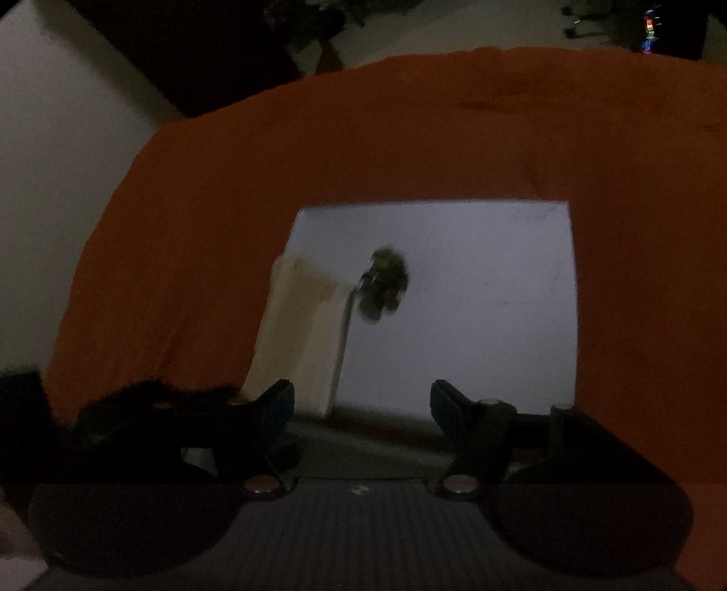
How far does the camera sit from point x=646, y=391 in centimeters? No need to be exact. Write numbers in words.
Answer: Twenty-four centimetres
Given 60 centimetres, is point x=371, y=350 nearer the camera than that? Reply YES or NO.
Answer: YES
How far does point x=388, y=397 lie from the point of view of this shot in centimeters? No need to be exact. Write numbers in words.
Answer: Thirty-two centimetres
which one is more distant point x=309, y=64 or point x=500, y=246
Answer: Point x=309, y=64
